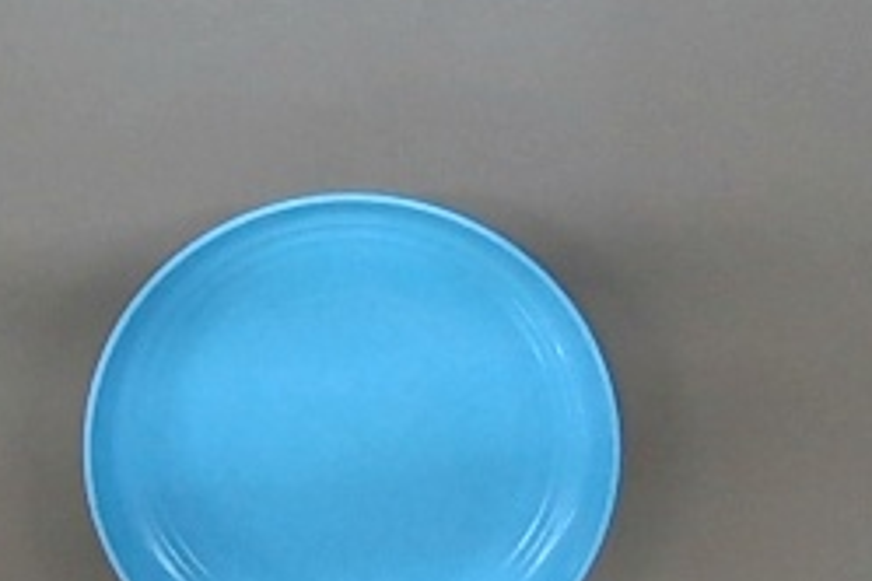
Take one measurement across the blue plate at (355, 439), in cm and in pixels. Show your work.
Real span: about 19.6 cm
Opposite edges: (85, 449), (618, 449)
Span in the image = 618 - 85 = 533 px
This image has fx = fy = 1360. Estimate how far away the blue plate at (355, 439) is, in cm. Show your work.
Distance from the camera = focal length * real span / span in the image = 1360 * 19.6 / 533 = 50.0 cm
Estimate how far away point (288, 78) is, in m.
0.49
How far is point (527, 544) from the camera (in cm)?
52.3
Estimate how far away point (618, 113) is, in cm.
49.8
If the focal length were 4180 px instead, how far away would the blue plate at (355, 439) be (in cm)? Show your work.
Distance from the camera = focal length * real span / span in the image = 4180 * 19.6 / 533 = 153.7 cm
